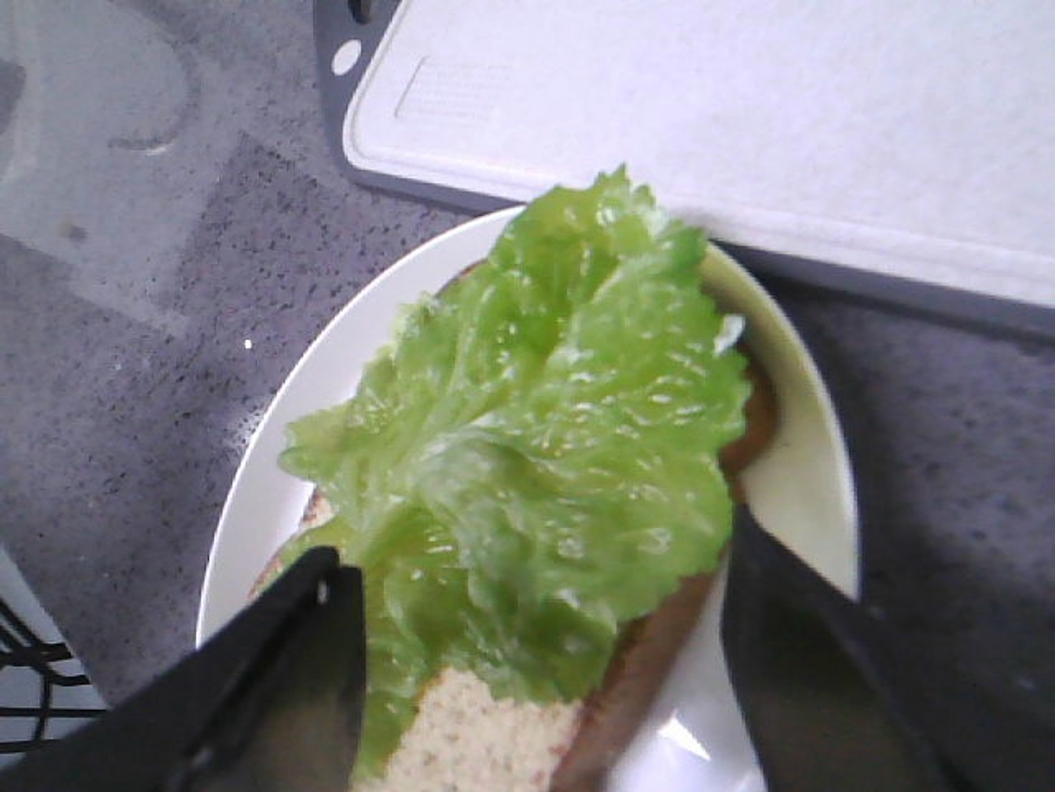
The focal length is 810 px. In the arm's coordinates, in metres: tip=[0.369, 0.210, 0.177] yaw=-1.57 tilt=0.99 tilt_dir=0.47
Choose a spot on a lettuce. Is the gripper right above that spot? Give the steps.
Lettuce: pixel (518, 474)
Spot straight below the gripper: (601, 618)
Error right in the image ≈ -0.017 m
Error up in the image ≈ 0.029 m
Image right, in the arm's axes = (cos(yaw), sin(yaw)) = (cos(-1.57), sin(-1.57)) = (0.001, -1.000)
Image up, in the arm's axes = (-sin(yaw), cos(yaw)) = (1.000, 0.001)
Move = error right × image right + error up × image up = -0.017 × (0.001, -1.000) + 0.029 × (1.000, 0.001) = (0.029, 0.017) m
Target = tip + move = (0.369, 0.210) + (0.029, 0.017) = (0.398, 0.227) m
Distance to move = √(0.029² + 0.017²) = 0.034 m
Lined up (within 0.02 m)? 0.034 ≥ 0.02, so no
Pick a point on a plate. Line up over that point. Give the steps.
Plate: pixel (800, 482)
Spot straight below the gripper: (601, 618)
Error right in the image ≈ 0.024 m
Error up in the image ≈ 0.028 m
Image right, in the arm's axes = (cos(yaw), sin(yaw)) = (cos(-1.57), sin(-1.57)) = (0.001, -1.000)
Image up, in the arm's axes = (-sin(yaw), cos(yaw)) = (1.000, 0.001)
Move = error right × image right + error up × image up = 0.024 × (0.001, -1.000) + 0.028 × (1.000, 0.001) = (0.028, -0.024) m
Target = tip + move = (0.369, 0.210) + (0.028, -0.024) = (0.397, 0.186) m
Distance to move = √(0.028² + (-0.024)²) = 0.037 m
Lined up already (within 0.02 m)? 0.037 ≥ 0.02, so no
